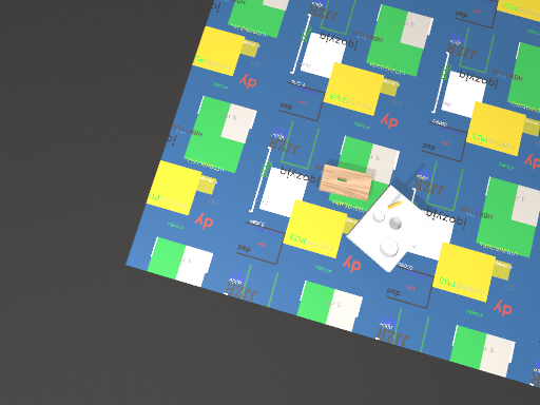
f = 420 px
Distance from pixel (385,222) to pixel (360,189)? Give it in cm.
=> ~6.9 centimetres.
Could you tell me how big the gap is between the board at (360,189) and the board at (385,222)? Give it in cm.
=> ~1.2 centimetres.
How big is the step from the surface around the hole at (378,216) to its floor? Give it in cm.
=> ~0.5 centimetres.
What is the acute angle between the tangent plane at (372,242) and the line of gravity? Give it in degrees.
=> ~90 deg.
